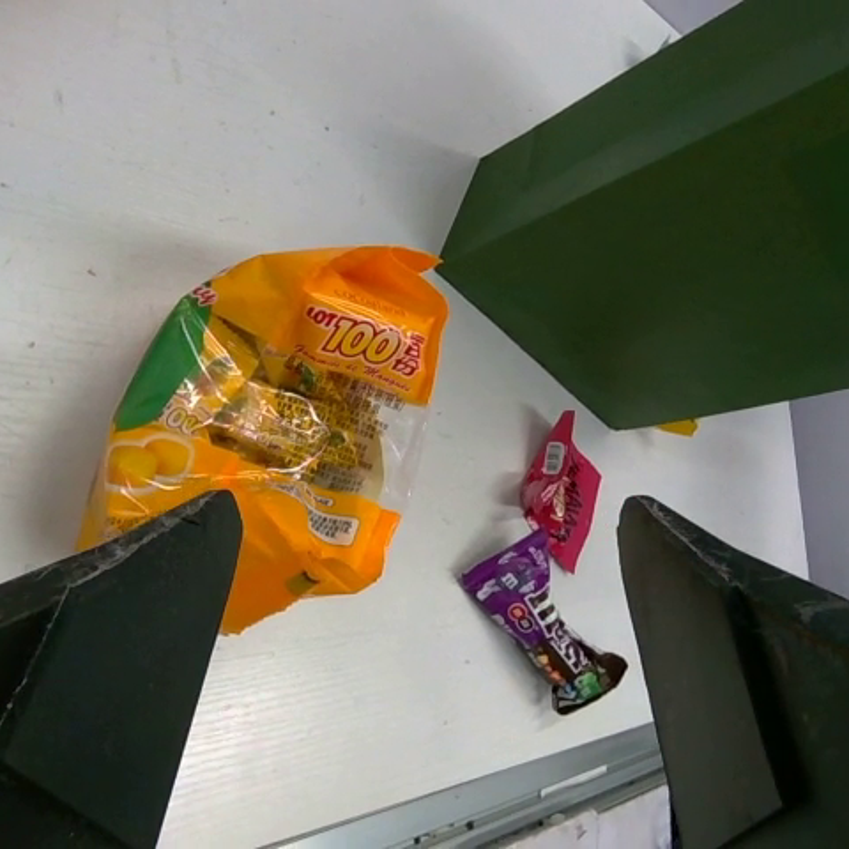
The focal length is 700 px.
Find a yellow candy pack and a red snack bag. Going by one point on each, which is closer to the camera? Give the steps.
Yellow candy pack: at (280, 390), depth ≈ 27.2 cm
Red snack bag: at (563, 481), depth ≈ 50.5 cm
Comparison: 27.2 < 50.5
Closer: yellow candy pack
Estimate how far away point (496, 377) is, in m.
0.48
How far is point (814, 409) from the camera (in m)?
0.84
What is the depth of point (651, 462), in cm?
59.6
